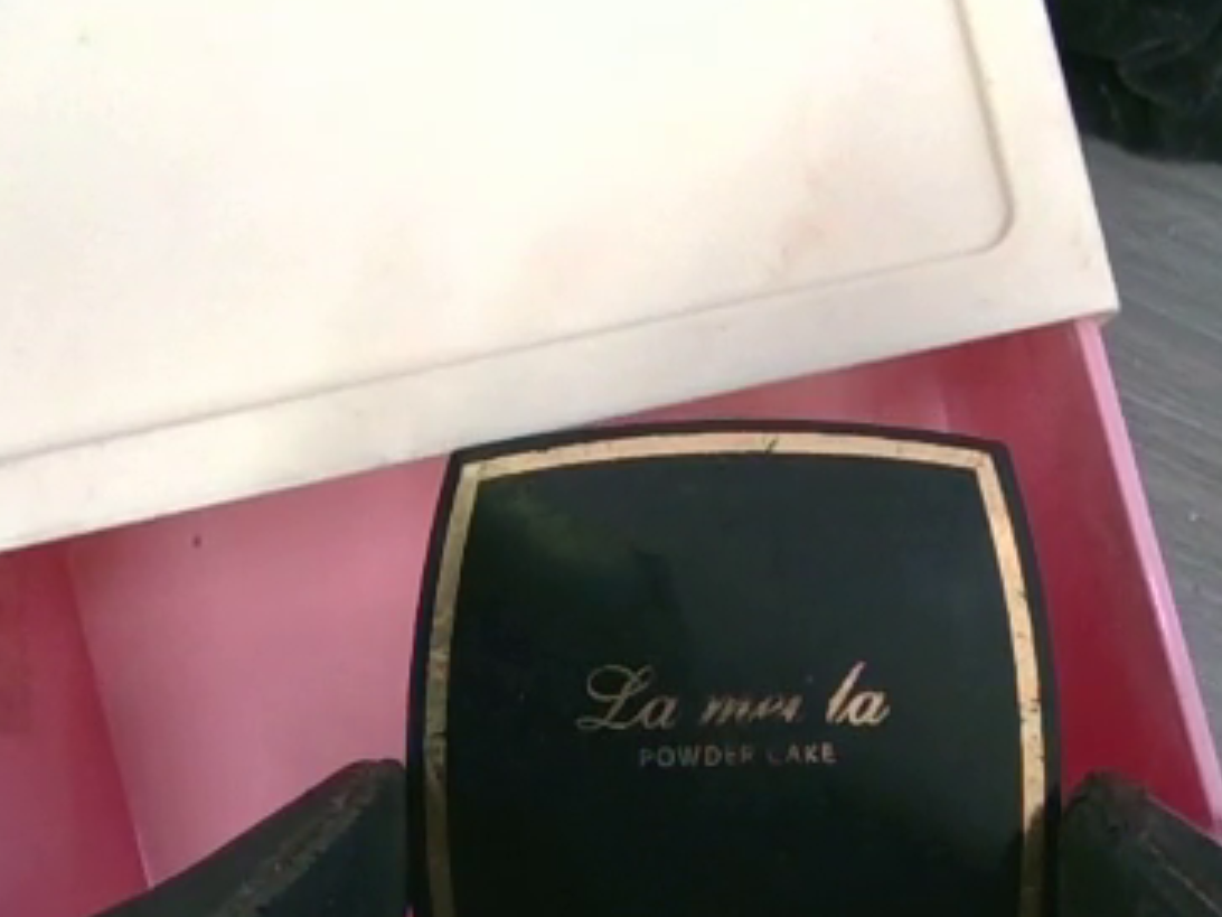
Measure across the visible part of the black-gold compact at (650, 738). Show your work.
True size ≈ 6.1 cm
Edge pixels: (411, 738), (1052, 738)
Apparent size = 1052 - 411 = 641 px
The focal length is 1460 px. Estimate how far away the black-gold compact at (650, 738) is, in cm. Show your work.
Depth = focal length × true size / apparent size = 1460 × 6.1 / 641 = 13.9 cm
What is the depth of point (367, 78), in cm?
16.2
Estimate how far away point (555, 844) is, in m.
0.137
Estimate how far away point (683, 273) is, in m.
0.163
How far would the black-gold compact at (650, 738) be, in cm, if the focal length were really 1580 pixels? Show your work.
Depth = focal length × true size / apparent size = 1580 × 6.1 / 641 = 15.0 cm
